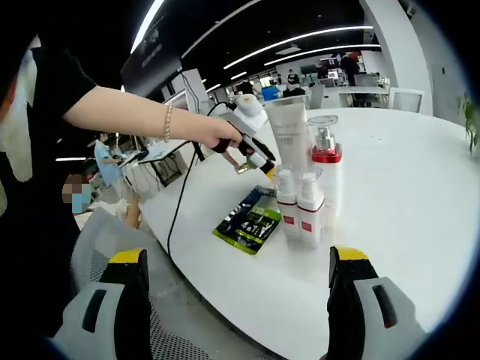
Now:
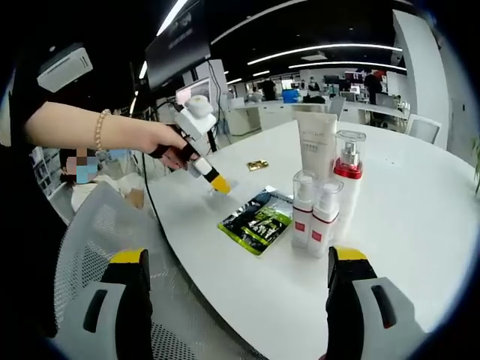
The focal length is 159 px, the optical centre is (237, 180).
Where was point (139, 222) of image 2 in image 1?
[138, 241]
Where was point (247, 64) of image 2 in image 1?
[224, 68]
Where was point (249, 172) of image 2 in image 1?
[237, 175]
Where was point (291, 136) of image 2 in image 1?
hidden
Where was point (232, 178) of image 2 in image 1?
[221, 184]
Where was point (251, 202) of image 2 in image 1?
[242, 204]
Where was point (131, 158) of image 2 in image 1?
[124, 181]
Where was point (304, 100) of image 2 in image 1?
[284, 95]
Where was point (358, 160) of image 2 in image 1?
[335, 143]
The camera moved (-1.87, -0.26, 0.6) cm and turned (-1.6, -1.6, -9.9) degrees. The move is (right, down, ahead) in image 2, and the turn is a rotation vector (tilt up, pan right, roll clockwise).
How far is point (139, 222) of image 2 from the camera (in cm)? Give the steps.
Match in image 1: (138, 241)
Lens distortion: too large to triangulate
Depth by eye: about 29.5 cm
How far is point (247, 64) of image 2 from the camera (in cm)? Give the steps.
Match in image 1: (224, 68)
Lens distortion: too large to triangulate
Depth by eye: about 418.6 cm
